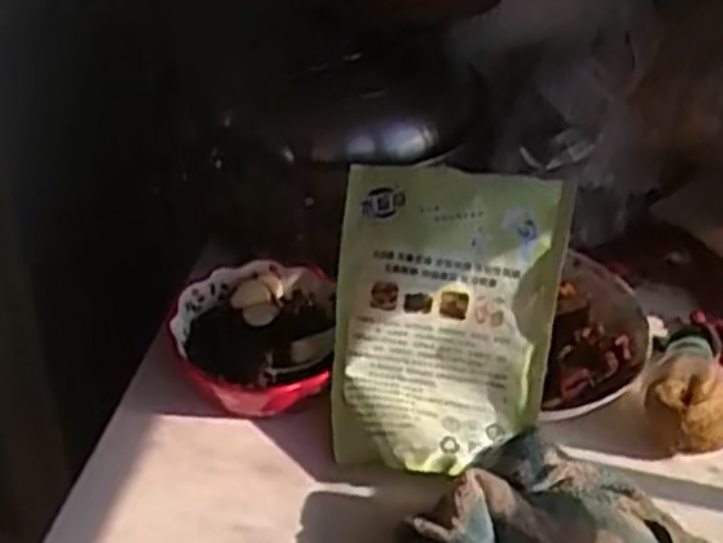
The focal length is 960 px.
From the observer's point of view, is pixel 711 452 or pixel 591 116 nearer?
pixel 711 452

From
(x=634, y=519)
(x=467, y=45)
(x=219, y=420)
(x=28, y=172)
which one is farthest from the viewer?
(x=28, y=172)

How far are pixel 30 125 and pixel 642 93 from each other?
54.4cm

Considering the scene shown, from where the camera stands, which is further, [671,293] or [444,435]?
[671,293]

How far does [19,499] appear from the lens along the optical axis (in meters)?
1.401

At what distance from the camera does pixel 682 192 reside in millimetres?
838

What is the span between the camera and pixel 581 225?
0.827 m

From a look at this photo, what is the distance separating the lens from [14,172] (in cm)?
96.0

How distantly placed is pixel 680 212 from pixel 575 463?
0.295 meters

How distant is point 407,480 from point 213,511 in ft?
0.413

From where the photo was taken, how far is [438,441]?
0.622 meters

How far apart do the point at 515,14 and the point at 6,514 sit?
1.048m

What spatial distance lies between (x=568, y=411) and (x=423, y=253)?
0.150m

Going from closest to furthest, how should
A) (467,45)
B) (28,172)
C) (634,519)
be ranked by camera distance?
(634,519), (467,45), (28,172)

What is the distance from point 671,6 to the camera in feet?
2.739

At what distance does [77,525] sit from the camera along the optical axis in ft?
1.963

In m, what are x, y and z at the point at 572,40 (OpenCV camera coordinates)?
(0.178, -0.194, 0.821)

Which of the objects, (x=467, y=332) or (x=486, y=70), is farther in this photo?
(x=486, y=70)

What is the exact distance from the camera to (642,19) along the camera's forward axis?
83.5cm

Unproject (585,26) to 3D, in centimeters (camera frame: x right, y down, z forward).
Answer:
(18.8, -20.6, 82.1)

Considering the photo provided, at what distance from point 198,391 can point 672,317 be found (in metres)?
0.399

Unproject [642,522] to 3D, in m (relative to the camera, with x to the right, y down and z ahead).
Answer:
(0.175, 0.156, 0.609)

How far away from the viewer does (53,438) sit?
144.7 centimetres
